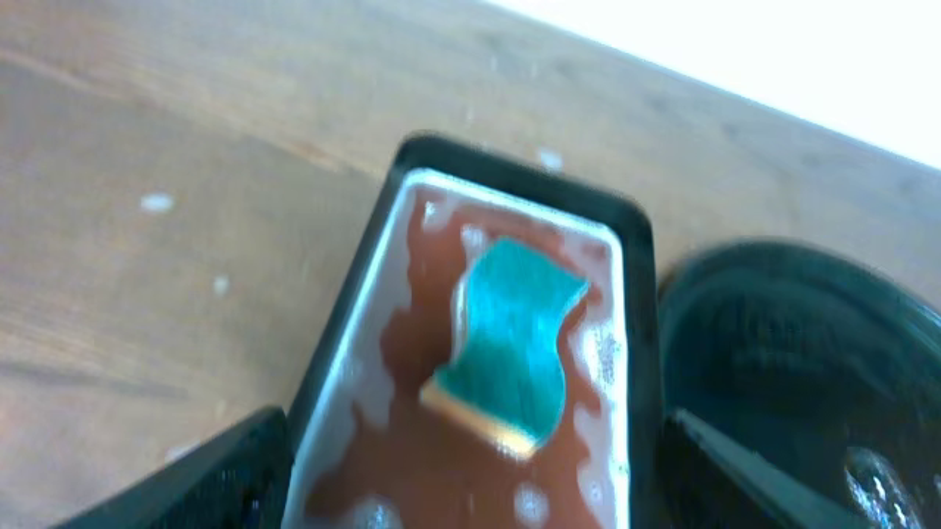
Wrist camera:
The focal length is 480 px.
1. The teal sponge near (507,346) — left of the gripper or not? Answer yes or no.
no
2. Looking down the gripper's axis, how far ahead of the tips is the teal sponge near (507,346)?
0.147 m ahead.
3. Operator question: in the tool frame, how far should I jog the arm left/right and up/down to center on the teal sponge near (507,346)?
You'd move 0.019 m to the right and 0.084 m down.
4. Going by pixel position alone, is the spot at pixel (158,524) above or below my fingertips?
In the picture, the spot at pixel (158,524) is below the fingertips.
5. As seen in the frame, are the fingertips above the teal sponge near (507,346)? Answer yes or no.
No.
